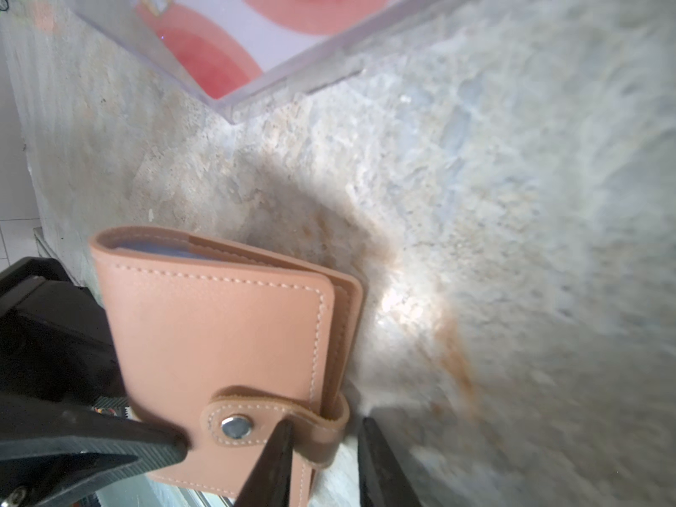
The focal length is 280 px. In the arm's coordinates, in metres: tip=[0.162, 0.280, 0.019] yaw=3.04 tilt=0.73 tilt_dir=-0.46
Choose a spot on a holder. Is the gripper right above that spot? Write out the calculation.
Holder: pixel (216, 334)
Spot straight below the gripper: (325, 431)
Gap right in the image ≈ -0.022 m
Gap up in the image ≈ 0.035 m
Image right, in the arm's axes = (cos(yaw), sin(yaw)) = (cos(3.04), sin(3.04)) = (-0.995, 0.101)
Image up, in the arm's axes = (-sin(yaw), cos(yaw)) = (-0.101, -0.995)
Move = gap right × image right + gap up × image up = -0.022 × (-0.995, 0.101) + 0.035 × (-0.101, -0.995) = (0.018, -0.037) m
New position = tip + move = (0.162, 0.280) + (0.018, -0.037) = (0.180, 0.243) m
Length of the move = √(0.018² + (-0.037)²) = 0.041 m
Lined up (within 0.02 m)? 0.041 ≥ 0.02, so no
